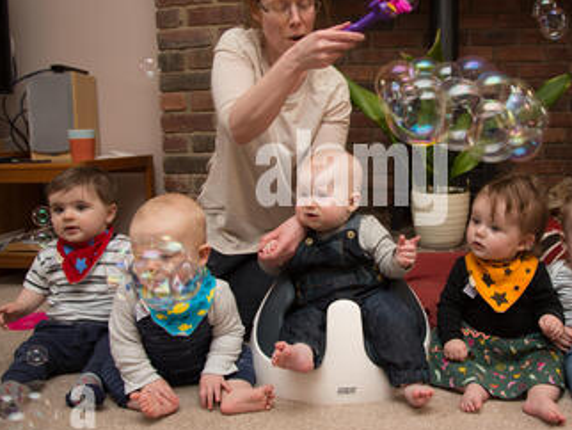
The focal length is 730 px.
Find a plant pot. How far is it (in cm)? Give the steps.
Pixel: (441, 215)
Edge pixels: (439, 247), (441, 191)
Size in pixels = √((441 - 439)² + (247 - 191)²) = 56 px
Real size ≈ 19.1 cm
Distance from the camera = focal length · real size / size in pixels = 730 · 19.1 / 56 = 249.0 cm
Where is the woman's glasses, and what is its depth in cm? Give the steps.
Pixel: (288, 6)
Edge pixels: (260, 7), (320, 6)
Size in pixels = √((320 - 260)² + (7 - 6)²) = 60 px
Real size ≈ 14.2 cm
Distance from the camera = focal length · real size / size in pixels = 730 · 14.2 / 60 = 172.8 cm
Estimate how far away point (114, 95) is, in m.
2.825
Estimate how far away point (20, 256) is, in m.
2.481
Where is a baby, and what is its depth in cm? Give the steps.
Pixel: (349, 276)
Edge pixels: (313, 155), (413, 406)
Size in pixels = √((413 - 313)² + (406 - 155)²) = 270 px
Real size ≈ 59.0 cm
Distance from the camera = focal length · real size / size in pixels = 730 · 59.0 / 270 = 159.5 cm
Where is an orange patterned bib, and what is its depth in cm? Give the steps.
Pixel: (501, 279)
Edge pixels: (469, 281), (533, 276)
Size in pixels = √((533 - 469)² + (281 - 276)²) = 64 px
Real size ≈ 14.5 cm
Distance from the camera = focal length · real size / size in pixels = 730 · 14.5 / 64 = 165.4 cm
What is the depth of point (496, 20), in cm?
303.6
